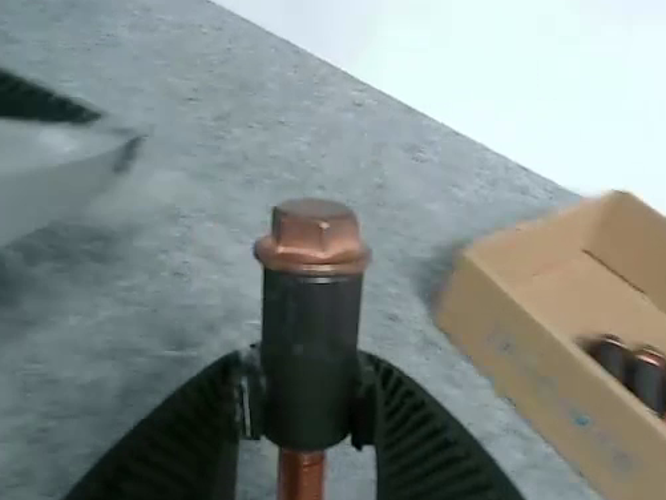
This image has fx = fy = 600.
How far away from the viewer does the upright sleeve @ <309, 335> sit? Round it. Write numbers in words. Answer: eleven centimetres
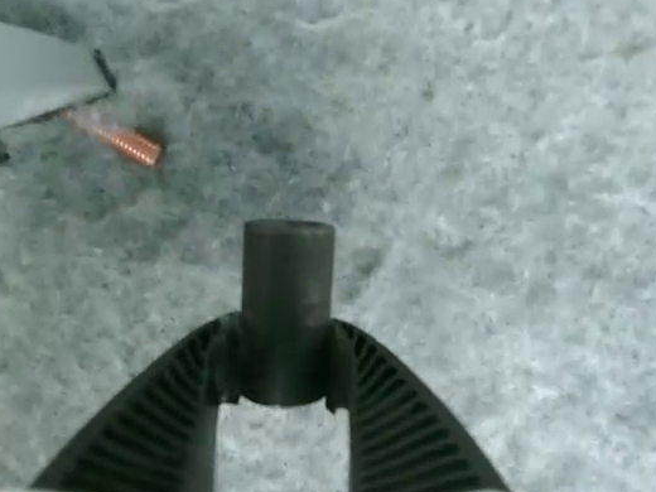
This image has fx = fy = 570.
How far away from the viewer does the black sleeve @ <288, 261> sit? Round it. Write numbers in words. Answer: eleven centimetres
